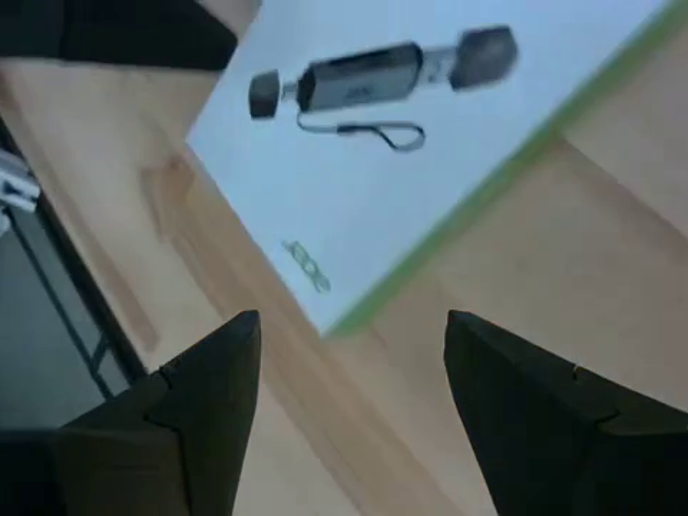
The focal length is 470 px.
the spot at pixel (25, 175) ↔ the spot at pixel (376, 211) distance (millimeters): 245
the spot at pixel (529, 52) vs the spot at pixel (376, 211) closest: spot at pixel (529, 52)
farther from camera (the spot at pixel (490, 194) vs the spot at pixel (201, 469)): spot at pixel (490, 194)
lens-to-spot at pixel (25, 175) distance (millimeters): 262
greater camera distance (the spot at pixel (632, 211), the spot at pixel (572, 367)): spot at pixel (632, 211)
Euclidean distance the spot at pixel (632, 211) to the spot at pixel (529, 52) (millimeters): 39
